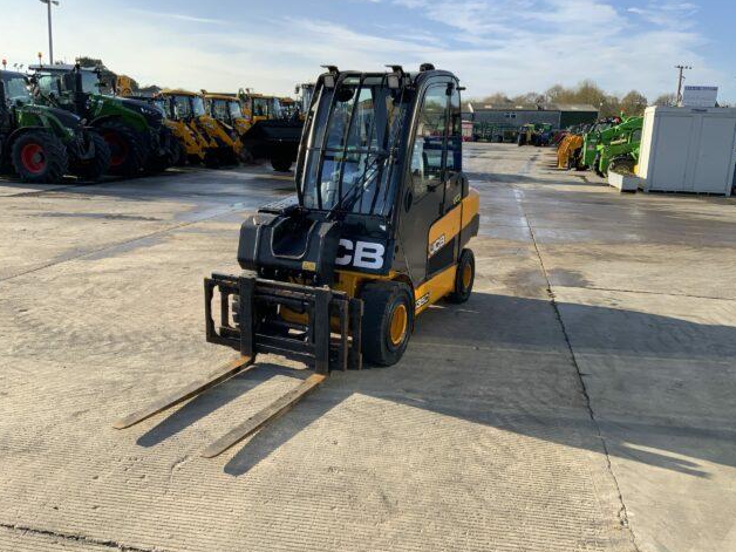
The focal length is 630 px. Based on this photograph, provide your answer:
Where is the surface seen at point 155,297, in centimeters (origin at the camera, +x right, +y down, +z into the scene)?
(-221, 22, 653)

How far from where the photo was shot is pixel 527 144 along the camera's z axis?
5106cm

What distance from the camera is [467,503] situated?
3.19 m

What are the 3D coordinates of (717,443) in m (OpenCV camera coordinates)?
(2.14, 1.02, 3.85)

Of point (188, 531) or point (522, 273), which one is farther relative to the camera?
point (522, 273)

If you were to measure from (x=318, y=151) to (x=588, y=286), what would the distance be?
4.04 metres

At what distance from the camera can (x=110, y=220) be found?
427 inches

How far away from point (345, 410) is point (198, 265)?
436 cm

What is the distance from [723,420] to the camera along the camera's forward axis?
4167 mm

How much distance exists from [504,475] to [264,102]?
26.2 meters

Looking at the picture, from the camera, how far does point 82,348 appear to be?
511cm

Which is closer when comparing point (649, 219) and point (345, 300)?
point (345, 300)

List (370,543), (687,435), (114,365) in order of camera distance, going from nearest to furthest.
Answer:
(370,543)
(687,435)
(114,365)

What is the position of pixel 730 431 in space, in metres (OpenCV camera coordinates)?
(2.30, 0.99, 4.00)

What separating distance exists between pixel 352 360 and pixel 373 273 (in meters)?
0.65

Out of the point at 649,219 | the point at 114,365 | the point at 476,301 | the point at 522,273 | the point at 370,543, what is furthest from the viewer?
the point at 649,219

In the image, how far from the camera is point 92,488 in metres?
3.22

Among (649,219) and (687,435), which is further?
(649,219)

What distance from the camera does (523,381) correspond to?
15.4 feet

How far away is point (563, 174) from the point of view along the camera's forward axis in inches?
952

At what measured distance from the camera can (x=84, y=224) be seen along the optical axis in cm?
1044

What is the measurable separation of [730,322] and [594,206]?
358 inches

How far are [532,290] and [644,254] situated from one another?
10.3ft
